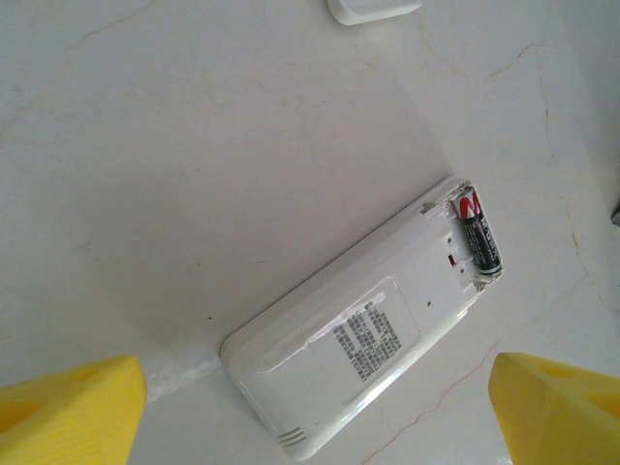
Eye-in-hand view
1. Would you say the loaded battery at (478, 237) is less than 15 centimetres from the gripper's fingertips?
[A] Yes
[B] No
[A]
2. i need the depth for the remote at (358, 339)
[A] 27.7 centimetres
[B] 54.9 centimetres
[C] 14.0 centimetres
[C]
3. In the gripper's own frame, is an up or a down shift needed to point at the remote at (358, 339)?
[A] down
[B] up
[A]
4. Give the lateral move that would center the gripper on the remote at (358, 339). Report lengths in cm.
Right 1.6 centimetres.
